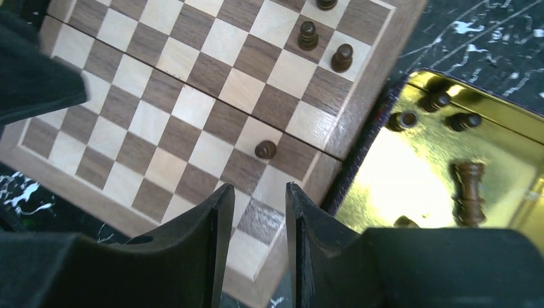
Pixel (348, 22) lies at roughly 21.1 cm from the camera.
The image puts pixel (507, 36) at a depth of 22.0 cm.
The camera depth at pixel (324, 86) is 21.5 cm.
The camera depth at pixel (78, 26) is 24.1 cm.
Pixel (237, 255) appears at a camera distance of 23.2 cm.
Straight-line distance, pixel (509, 194) to pixel (237, 255): 22.6 cm.
